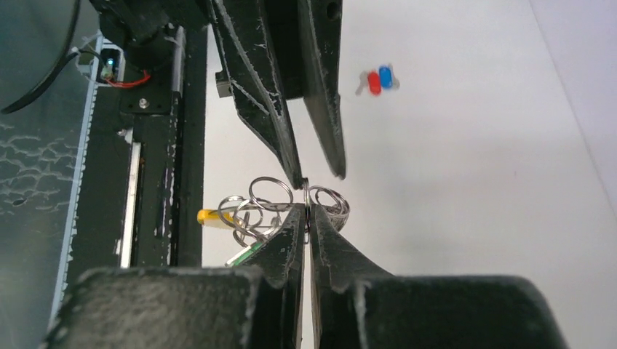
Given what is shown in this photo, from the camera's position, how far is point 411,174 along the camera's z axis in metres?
0.509

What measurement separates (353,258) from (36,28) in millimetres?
636

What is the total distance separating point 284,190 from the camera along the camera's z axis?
0.465m

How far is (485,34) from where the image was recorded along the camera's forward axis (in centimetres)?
64.7

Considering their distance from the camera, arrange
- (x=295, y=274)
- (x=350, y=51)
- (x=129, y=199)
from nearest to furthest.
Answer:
(x=295, y=274), (x=129, y=199), (x=350, y=51)

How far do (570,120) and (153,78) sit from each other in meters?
0.763

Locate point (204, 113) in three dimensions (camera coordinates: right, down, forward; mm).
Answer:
(-168, -97, 490)

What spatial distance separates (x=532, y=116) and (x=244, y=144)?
542mm

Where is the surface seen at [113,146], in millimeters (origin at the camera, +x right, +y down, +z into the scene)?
(-280, -40, 439)

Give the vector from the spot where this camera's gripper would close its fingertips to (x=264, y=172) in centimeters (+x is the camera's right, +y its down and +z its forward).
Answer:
(-6.8, -2.0, 31.9)

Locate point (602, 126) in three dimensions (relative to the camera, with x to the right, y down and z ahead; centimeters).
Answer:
(55.0, -9.1, 58.6)

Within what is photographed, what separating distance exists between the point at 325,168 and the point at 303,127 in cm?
7.7

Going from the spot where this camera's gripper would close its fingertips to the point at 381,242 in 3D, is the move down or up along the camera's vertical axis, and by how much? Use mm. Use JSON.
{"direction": "down", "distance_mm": 83}

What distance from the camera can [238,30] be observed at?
0.470 feet

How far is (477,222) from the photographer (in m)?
0.500

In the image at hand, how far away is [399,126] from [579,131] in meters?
0.375

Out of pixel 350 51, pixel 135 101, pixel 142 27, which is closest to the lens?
pixel 142 27

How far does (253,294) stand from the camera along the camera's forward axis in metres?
0.032

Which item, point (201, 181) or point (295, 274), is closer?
point (295, 274)

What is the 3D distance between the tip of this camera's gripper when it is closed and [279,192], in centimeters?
31.8

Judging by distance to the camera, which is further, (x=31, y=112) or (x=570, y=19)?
(x=570, y=19)

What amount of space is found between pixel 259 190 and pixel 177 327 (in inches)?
17.06

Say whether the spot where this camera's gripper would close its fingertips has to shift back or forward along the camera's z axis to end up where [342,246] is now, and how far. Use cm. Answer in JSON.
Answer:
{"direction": "back", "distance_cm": 5.7}

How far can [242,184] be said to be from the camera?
45.7 cm

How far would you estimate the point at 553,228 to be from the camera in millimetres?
519

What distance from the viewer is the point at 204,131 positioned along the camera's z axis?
48.0 cm

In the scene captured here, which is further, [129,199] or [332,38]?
[129,199]
